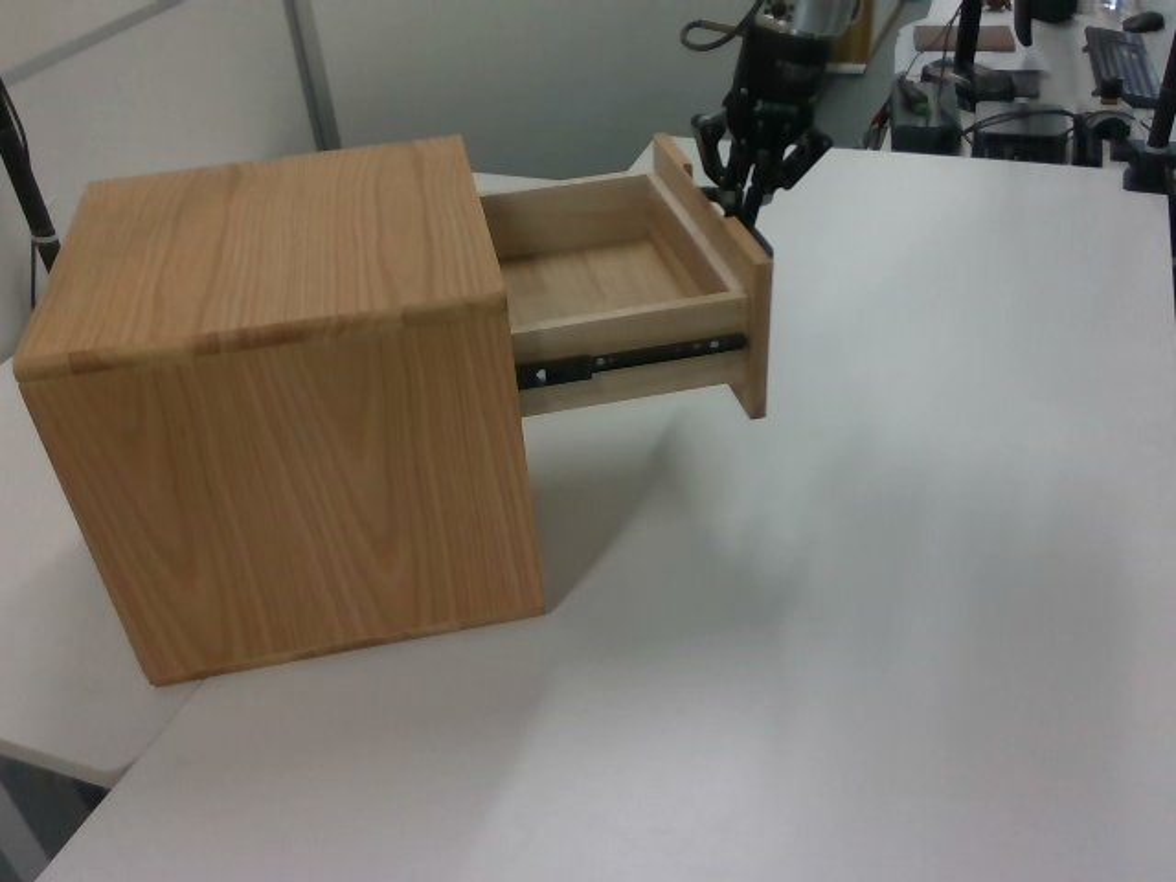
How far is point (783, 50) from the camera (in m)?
0.92
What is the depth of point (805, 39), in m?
0.92
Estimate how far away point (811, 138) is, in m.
1.00
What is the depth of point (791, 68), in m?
0.93
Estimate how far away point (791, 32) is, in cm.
92.0
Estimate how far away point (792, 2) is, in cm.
89.8
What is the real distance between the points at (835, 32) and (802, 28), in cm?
3.2
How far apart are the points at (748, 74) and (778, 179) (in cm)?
10.7
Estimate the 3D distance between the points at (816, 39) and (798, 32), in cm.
1.9
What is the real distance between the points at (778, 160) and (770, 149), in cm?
1.2
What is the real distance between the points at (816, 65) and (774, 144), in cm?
7.8
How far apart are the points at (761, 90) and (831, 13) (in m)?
0.08
